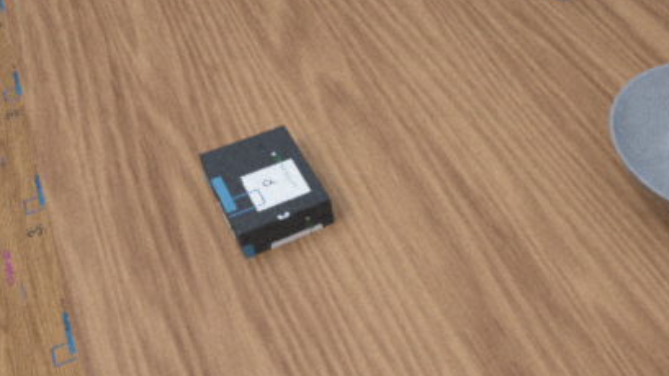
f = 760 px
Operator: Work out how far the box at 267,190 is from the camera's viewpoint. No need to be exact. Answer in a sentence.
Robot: The camera is separated from the box at 267,190 by 0.55 m.
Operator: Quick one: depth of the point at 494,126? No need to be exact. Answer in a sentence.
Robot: The z-distance from the camera to the point at 494,126 is 0.61 m.
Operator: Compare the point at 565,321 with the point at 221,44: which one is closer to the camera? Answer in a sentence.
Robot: The point at 565,321 and the point at 221,44 differ in depth, and the closer of them is the point at 565,321.
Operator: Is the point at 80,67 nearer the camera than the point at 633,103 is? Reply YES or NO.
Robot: NO
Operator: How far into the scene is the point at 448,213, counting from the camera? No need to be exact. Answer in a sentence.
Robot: The estimated depth of the point at 448,213 from the camera is 0.55 m.
